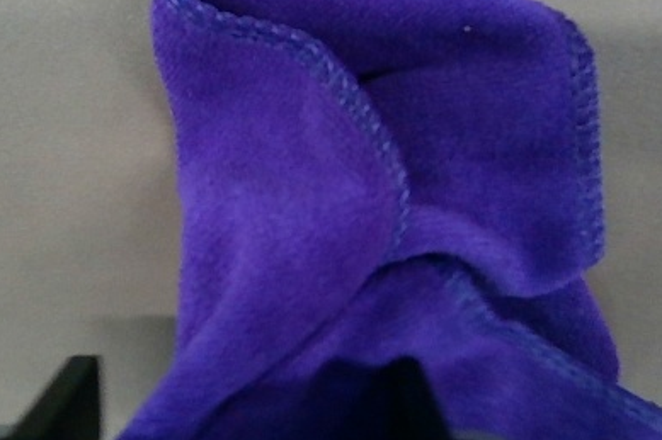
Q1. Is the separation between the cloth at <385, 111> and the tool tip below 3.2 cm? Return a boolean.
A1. false

